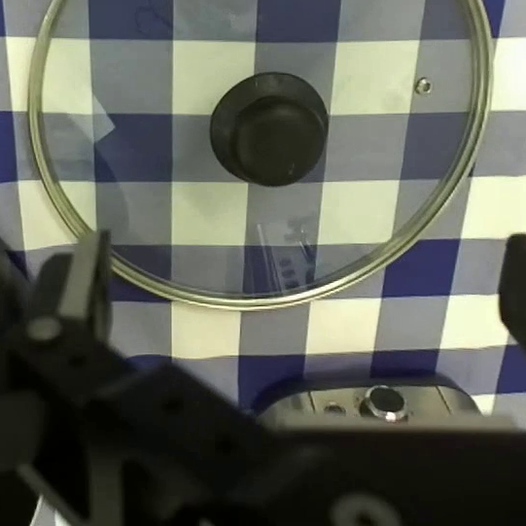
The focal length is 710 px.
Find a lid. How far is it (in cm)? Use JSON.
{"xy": [261, 89], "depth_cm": 34.6}
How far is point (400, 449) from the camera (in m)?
0.093
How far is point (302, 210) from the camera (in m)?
0.416
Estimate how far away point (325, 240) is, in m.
0.424
